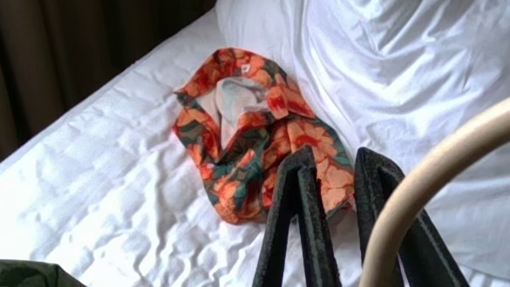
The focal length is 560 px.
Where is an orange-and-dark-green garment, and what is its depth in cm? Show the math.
Position in the image: (250, 134)
Edges: (199, 174), (314, 113)
Size in pixels = √((314 − 199)² + (174 − 113)²) = 130 px
Real size ≈ 23.0 cm
Distance from the camera = focal length × real size / size in pixels = 560 × 23.0 / 130 = 99.1 cm
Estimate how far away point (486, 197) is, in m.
0.864
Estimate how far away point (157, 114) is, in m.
1.101
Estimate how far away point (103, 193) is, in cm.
94.8
